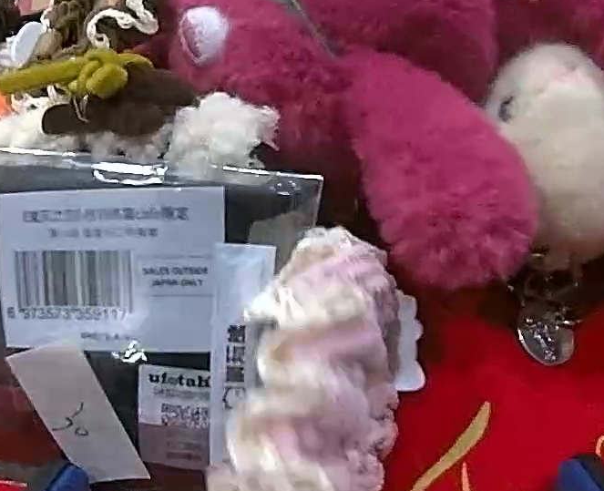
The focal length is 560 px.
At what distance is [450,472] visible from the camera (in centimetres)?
11.4

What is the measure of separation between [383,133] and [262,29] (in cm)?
3.9

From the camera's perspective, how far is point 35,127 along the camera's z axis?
12.6 centimetres

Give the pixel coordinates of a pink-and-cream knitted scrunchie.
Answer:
(308, 418)

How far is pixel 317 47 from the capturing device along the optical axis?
0.391ft

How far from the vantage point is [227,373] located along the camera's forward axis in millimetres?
97

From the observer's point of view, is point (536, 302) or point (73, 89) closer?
point (73, 89)

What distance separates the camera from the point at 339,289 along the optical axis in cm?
8.2

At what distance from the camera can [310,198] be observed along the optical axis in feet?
0.34

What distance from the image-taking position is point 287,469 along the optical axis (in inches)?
2.79

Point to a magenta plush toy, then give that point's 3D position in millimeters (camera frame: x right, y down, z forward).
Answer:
(431, 54), at (29, -44, 120)

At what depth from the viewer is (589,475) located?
0.307 ft

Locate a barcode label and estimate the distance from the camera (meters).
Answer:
[103, 309], 0.097 meters

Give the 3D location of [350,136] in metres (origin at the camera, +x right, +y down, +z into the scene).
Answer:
(0.010, -0.023, 0.118)

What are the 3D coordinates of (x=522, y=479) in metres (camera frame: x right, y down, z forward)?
(0.050, 0.052, 0.112)

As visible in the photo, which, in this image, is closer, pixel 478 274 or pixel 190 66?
pixel 478 274

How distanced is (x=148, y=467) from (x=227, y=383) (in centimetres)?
2.5

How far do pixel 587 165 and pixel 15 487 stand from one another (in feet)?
0.49

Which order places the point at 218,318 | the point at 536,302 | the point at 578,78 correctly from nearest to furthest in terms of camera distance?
1. the point at 218,318
2. the point at 578,78
3. the point at 536,302

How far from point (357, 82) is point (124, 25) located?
6.6 centimetres
